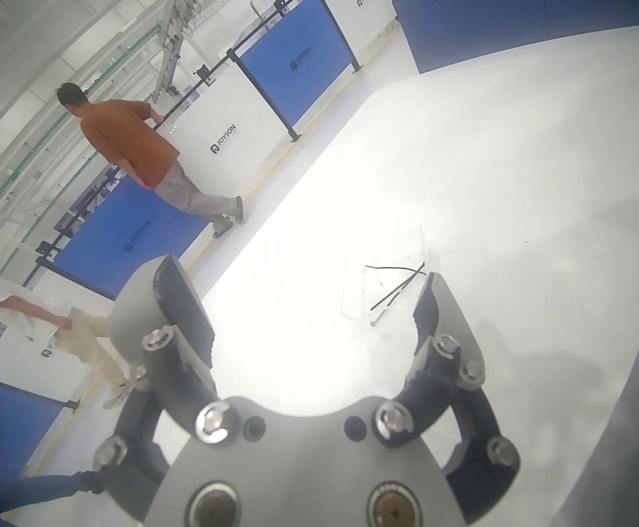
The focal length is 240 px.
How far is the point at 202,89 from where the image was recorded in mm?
2537

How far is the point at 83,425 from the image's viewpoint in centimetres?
224.3

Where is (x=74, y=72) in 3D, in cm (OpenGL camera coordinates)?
(-377.1, 305.7, -337.2)

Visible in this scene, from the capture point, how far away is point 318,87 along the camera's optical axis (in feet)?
10.29

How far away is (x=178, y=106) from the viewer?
2.45m

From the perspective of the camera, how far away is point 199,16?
3.78 metres

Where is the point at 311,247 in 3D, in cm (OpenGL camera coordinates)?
(0.3, 2.8, -42.9)

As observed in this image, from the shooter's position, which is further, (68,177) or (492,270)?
(68,177)

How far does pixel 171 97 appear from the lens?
4.26 meters

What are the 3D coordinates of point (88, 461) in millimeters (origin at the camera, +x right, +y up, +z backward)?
(-1874, -1672, -1798)

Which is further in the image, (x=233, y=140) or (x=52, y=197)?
(x=52, y=197)

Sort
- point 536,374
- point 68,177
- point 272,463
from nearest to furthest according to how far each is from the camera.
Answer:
point 272,463, point 536,374, point 68,177

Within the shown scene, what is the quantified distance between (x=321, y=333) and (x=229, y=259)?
212.7 centimetres

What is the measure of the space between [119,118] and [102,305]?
2.02 metres

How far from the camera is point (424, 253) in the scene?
0.28m

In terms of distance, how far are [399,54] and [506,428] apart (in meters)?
3.71

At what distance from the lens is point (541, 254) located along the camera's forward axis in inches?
8.21

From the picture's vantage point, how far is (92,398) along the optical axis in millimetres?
2466

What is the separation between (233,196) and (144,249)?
3.945ft

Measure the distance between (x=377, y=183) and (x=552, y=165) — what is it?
0.23 metres

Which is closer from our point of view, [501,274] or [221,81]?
[501,274]

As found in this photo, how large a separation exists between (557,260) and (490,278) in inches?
2.17

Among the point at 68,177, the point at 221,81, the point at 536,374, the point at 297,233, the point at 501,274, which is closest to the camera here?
the point at 536,374
